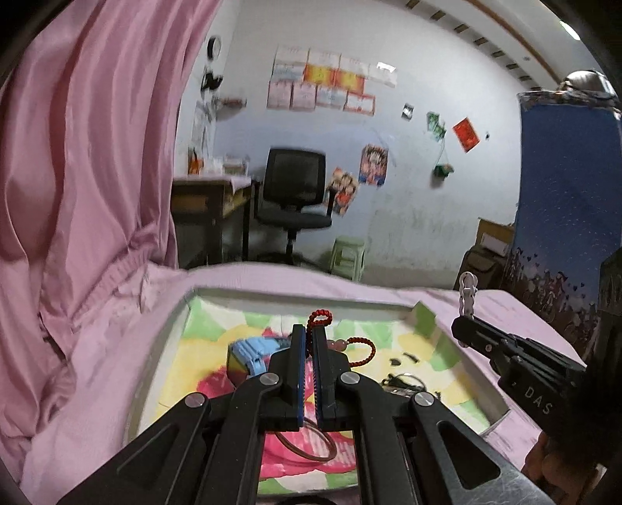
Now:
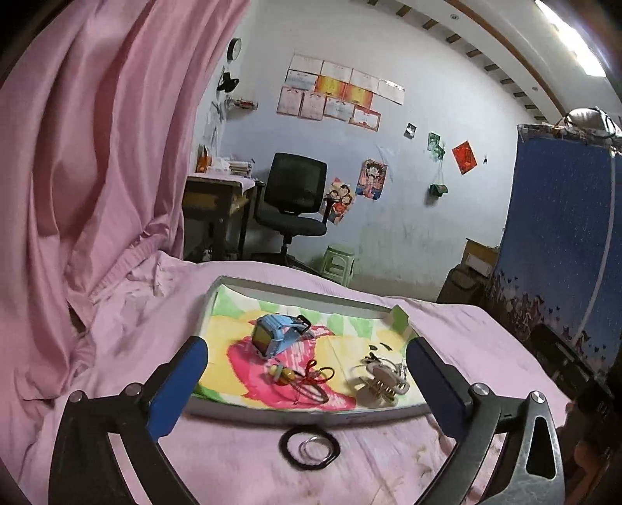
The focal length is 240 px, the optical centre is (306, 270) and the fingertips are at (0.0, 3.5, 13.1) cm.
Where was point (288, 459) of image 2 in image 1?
out of view
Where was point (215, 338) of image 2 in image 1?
[184, 370]
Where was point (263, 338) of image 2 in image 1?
[237, 373]
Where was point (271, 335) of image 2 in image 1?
[246, 369]
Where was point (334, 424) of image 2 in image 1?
[340, 490]
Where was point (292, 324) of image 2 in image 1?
[279, 349]
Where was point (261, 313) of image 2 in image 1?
[246, 330]
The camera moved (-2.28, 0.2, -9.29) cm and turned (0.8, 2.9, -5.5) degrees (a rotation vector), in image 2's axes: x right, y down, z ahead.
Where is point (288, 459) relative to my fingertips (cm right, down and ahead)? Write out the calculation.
Match in image 1: out of view, so can't triangulate
Depth by eye ≈ 15.7 cm
Right of the camera ≈ -1.6 cm
Down from the camera ≈ 16.1 cm
Offset = (right, down, depth) - fingertips = (-1.6, 16.1, 15.7) - (0.0, 3.5, 13.1) = (-1.6, 12.6, 2.6) cm
Between the fingers? no
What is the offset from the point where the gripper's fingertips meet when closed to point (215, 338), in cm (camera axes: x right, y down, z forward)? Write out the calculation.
Match in image 1: (184, 370)
Lens distortion: too large to triangulate
Depth by eye ≈ 28.2 cm
Right of the camera ≈ -11.6 cm
Down from the camera ≈ 8.7 cm
Offset = (right, down, depth) - fingertips = (-11.6, 8.7, 28.2) - (0.0, 3.5, 13.1) = (-11.6, 5.2, 15.1) cm
Between the fingers? no
